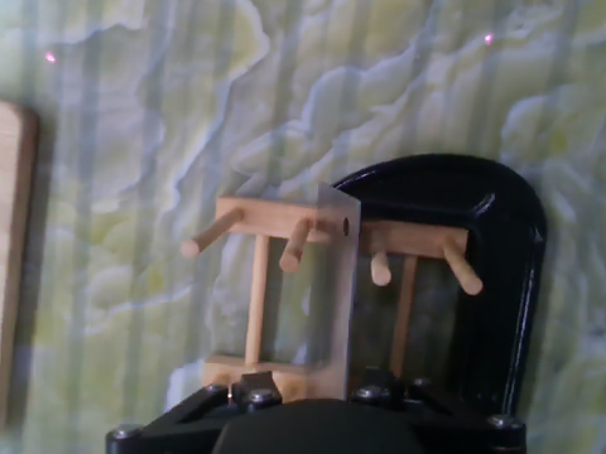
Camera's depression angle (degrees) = 76°
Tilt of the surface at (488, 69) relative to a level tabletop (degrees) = 0°
